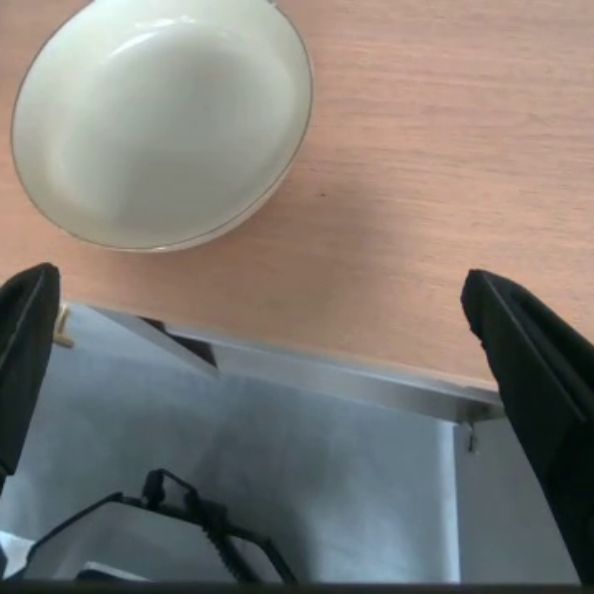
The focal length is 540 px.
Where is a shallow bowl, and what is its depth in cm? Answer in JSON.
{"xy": [162, 116], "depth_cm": 24.6}
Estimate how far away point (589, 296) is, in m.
0.190
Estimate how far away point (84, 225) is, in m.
0.231
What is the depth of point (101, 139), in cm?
25.1
